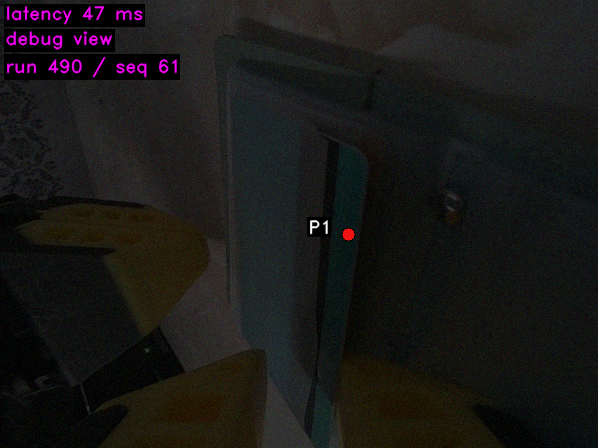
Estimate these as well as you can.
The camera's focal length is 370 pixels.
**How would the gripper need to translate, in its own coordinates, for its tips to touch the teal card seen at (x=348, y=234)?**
0.9 cm right, 4.0 cm up and 0.5 cm back, gripper frame.

